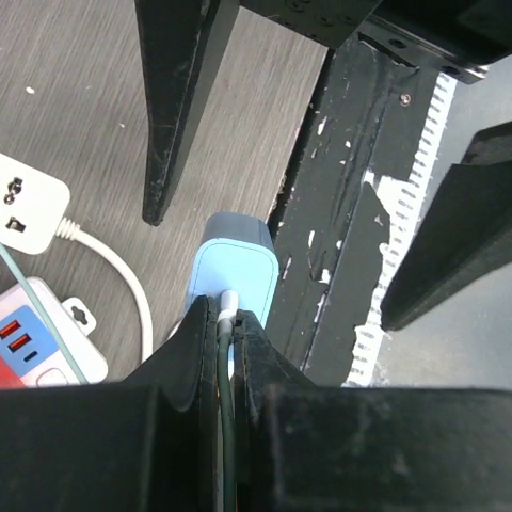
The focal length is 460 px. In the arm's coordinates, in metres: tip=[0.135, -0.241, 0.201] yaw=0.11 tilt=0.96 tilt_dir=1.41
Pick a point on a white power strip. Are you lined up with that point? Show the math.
White power strip: pixel (20, 196)
Spot straight below the gripper: (140, 293)
Gap right in the picture ≈ -0.075 m
Gap up in the picture ≈ 0.060 m
Picture right, in the arm's axes = (cos(yaw), sin(yaw)) = (cos(0.11), sin(0.11)) = (0.994, 0.110)
Picture up, in the arm's axes = (-sin(yaw), cos(yaw)) = (-0.110, 0.994)
Move = gap right × picture right + gap up × picture up = -0.075 × (0.994, 0.110) + 0.060 × (-0.110, 0.994) = (-0.081, 0.051) m
New position = tip + move = (0.135, -0.241) + (-0.081, 0.051) = (0.054, -0.190) m
Length of the move = √((-0.081)² + 0.051²) = 0.096 m
Lined up (within 0.02 m)? 0.096 ≥ 0.02, so no
